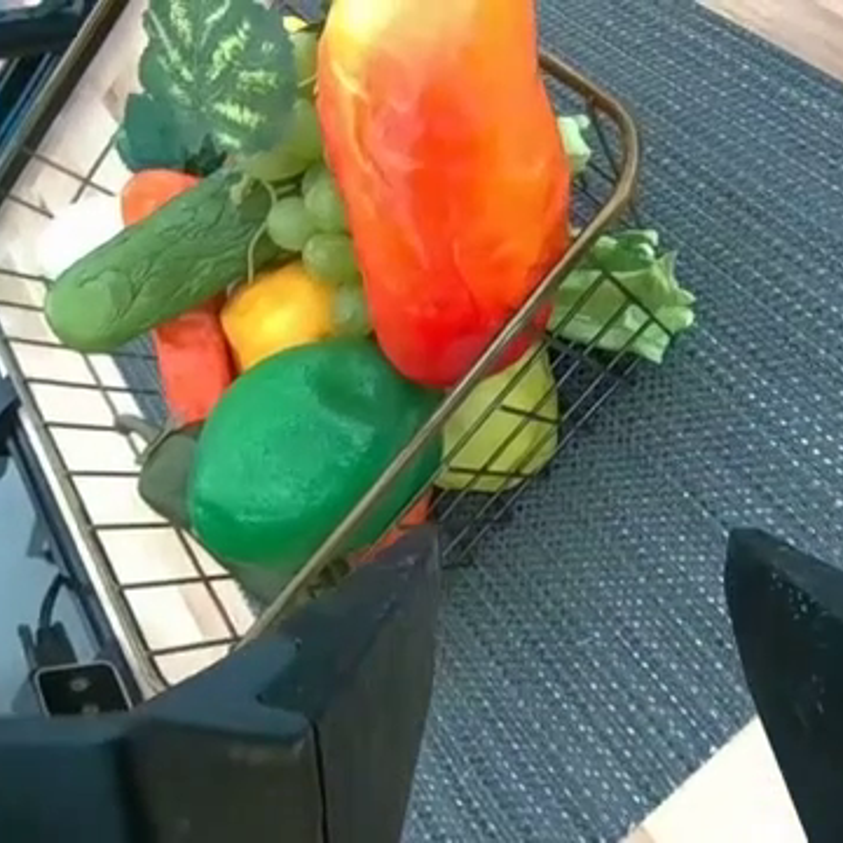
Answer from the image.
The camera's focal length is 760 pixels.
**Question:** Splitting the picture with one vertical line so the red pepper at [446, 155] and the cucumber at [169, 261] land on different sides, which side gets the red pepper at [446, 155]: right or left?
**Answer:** Right

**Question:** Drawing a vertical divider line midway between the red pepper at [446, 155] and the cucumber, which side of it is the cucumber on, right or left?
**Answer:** Left

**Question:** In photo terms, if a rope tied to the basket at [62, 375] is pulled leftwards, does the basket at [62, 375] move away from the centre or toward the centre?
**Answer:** Away from the centre

